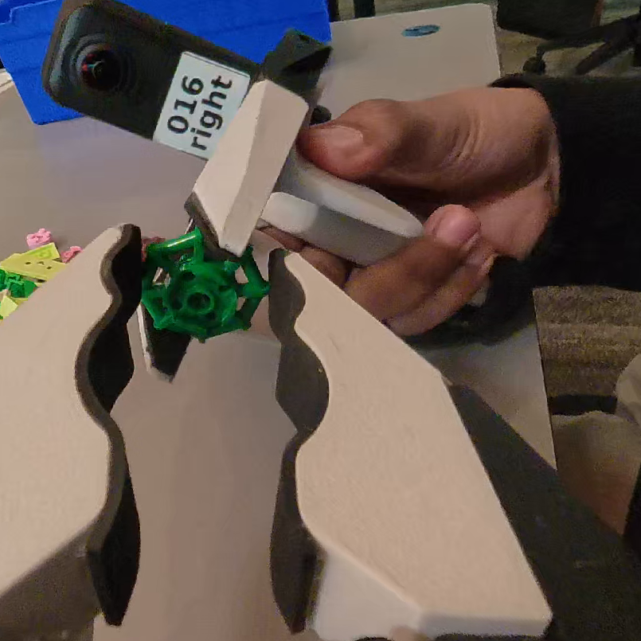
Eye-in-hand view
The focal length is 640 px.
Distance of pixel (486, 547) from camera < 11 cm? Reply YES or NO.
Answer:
YES
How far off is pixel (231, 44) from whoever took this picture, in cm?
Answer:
Approximately 53.8 cm
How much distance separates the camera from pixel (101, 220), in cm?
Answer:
Approximately 39.6 cm
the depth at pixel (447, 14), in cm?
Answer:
Approximately 65.6 cm
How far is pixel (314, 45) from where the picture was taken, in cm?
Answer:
Approximately 19.0 cm
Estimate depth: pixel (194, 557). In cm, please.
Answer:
Approximately 20.1 cm
